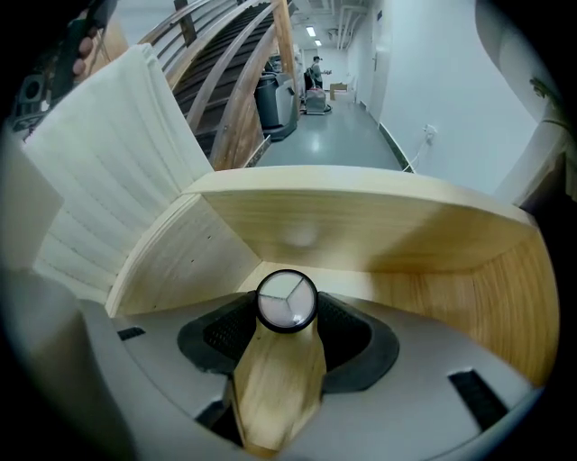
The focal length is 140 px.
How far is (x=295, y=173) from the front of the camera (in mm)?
56

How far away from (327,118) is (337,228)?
247.3 centimetres

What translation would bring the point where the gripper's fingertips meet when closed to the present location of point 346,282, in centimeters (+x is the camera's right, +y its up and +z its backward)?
(5.6, 0.6, 0.0)

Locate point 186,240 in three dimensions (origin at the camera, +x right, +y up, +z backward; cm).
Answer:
(-5.8, -0.7, -6.6)

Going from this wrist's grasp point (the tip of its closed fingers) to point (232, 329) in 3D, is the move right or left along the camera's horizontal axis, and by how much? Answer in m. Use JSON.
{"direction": "left", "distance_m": 0.025}

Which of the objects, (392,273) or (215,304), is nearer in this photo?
(215,304)

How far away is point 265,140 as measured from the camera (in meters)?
1.25

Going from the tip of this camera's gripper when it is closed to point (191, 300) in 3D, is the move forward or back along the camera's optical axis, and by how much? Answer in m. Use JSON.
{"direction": "back", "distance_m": 0.029}

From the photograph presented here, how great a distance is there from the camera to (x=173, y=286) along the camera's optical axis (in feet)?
0.21

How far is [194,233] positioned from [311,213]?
0.07 metres

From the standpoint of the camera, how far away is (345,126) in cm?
153.3

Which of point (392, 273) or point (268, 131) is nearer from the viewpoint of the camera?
point (392, 273)

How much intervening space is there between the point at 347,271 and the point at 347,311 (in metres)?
0.05

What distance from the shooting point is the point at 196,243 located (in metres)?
0.07

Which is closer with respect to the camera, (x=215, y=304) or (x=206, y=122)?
(x=215, y=304)

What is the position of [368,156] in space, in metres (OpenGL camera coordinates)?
(0.759, 0.689, -1.104)

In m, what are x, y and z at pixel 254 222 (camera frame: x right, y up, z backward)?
(-0.020, 0.003, -0.076)

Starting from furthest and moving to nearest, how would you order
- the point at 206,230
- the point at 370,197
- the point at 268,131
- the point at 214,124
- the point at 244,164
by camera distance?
the point at 268,131 > the point at 244,164 > the point at 214,124 > the point at 206,230 > the point at 370,197

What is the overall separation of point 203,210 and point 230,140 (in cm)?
100.0

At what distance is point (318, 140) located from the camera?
133.0 centimetres

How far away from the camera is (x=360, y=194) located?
4.7 cm

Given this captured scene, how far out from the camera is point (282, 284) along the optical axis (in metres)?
0.10

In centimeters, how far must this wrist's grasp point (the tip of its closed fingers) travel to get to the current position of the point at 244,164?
114.4

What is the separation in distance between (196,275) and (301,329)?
0.08 m

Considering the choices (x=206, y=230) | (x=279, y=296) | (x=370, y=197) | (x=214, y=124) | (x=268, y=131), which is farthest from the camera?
(x=268, y=131)

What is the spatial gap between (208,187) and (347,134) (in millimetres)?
1893

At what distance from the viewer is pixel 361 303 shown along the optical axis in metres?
0.07
